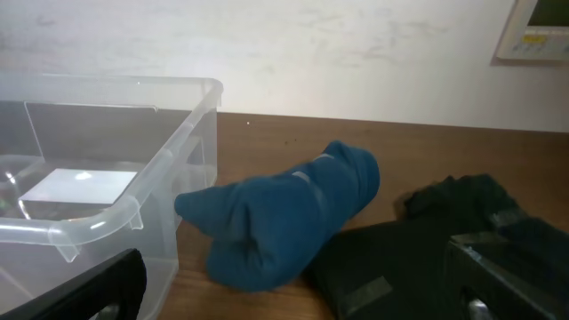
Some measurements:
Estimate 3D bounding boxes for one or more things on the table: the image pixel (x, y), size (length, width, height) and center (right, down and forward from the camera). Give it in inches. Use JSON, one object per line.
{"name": "blue cloth", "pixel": [265, 231], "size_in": [8.0, 3.8, 4.4], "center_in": [0.8, 2.3, 10.8]}

